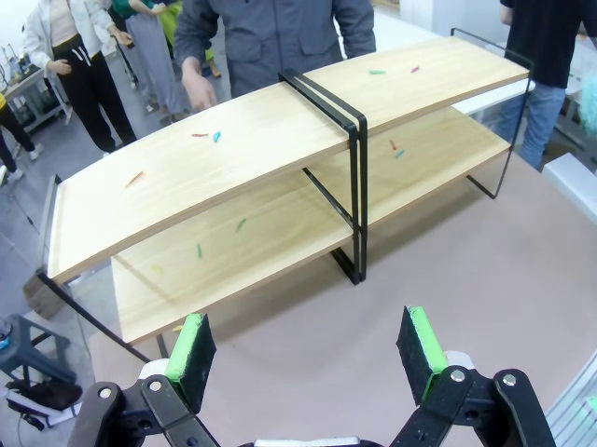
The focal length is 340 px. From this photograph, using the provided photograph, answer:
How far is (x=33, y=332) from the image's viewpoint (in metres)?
1.41

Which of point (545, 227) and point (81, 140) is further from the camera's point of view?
point (81, 140)

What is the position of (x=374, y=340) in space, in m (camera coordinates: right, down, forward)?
(0.136, 0.199, 0.569)

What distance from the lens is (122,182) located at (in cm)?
40.5

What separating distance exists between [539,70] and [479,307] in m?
1.10

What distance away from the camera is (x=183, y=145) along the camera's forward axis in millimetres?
432

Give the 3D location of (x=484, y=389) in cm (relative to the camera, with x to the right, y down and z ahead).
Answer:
(5.7, 5.0, 8.5)

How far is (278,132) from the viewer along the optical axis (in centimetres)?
41.4

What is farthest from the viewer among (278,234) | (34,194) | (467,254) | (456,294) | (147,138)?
(34,194)

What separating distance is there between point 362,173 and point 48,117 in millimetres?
4460

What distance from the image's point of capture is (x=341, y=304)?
2.044 feet

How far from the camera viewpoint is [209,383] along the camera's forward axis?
1.829 ft

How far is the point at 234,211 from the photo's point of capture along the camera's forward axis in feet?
1.96

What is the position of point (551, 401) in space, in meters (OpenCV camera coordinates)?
(0.454, 0.311, 0.424)

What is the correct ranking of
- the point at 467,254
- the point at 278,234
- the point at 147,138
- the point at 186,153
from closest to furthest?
1. the point at 186,153
2. the point at 147,138
3. the point at 278,234
4. the point at 467,254

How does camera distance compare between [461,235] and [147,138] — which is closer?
[147,138]

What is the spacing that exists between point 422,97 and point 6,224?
3254 millimetres

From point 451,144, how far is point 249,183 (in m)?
0.46

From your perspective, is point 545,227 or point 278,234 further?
point 545,227

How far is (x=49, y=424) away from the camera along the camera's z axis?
44.64 inches

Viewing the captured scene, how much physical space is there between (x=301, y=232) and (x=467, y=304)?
349mm

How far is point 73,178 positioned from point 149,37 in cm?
179.2

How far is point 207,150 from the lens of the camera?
414 millimetres
